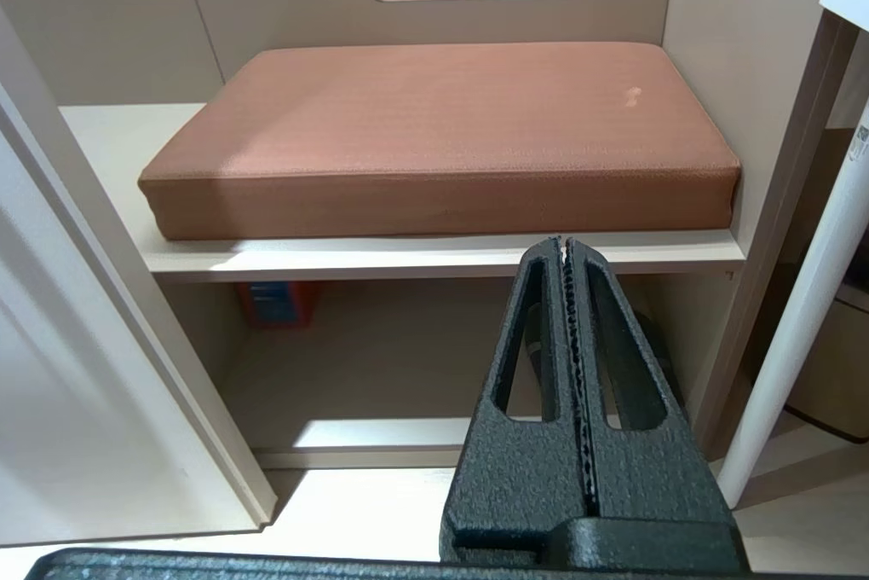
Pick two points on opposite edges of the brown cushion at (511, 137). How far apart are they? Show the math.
Physical size ~ 67.3 cm
Edge pixels: (166, 145), (719, 133)
Size in pixels = sqrt((719 - 166)**2 + (145 - 133)**2) = 553 px
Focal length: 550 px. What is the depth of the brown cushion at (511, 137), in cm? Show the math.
Distance from the camera = focal length * physical size / size in pixels = 550 * 67.3 / 553 = 66.9 cm
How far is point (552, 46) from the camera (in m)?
0.913
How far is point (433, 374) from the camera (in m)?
0.963
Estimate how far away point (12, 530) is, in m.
0.783
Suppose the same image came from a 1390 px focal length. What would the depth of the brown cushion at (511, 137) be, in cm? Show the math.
Distance from the camera = focal length * physical size / size in pixels = 1390 * 67.3 / 553 = 169.2 cm
